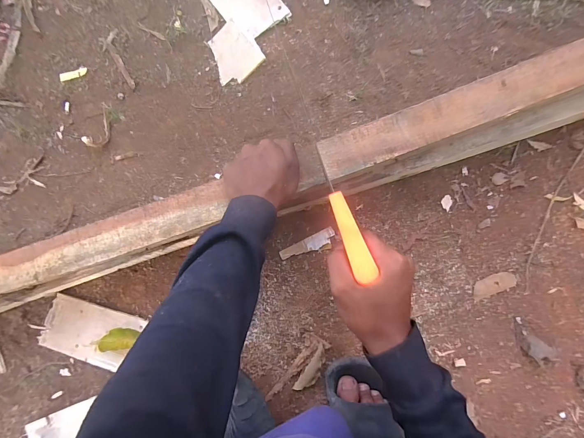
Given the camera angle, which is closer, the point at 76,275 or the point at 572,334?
the point at 572,334

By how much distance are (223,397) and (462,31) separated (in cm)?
62.0

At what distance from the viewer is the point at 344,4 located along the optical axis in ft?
1.696

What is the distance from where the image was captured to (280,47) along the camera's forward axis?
0.528m

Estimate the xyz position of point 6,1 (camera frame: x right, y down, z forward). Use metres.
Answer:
(-0.574, -0.437, 0.599)

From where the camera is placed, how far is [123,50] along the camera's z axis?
22.31 inches

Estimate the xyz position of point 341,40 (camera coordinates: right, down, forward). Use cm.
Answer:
(8.5, -30.8, 51.4)

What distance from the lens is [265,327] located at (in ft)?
1.635

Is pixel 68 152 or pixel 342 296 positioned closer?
pixel 342 296

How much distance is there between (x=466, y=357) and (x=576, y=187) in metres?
0.306

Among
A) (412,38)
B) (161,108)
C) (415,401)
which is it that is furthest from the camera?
(161,108)

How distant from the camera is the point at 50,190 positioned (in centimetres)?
57.5

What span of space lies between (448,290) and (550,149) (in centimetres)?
26.9

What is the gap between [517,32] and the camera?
0.480 m

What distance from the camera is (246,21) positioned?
0.528 m

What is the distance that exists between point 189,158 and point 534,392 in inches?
26.08

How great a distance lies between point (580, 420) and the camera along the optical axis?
427 millimetres

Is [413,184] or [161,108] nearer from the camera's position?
[413,184]

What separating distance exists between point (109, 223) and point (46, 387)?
36.3cm

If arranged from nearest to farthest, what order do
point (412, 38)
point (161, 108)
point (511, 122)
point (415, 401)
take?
point (415, 401) → point (511, 122) → point (412, 38) → point (161, 108)

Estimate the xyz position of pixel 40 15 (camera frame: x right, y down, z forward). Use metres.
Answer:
(-0.499, -0.405, 0.593)

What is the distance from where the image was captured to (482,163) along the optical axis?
1.551 feet

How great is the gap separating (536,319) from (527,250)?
0.104 meters
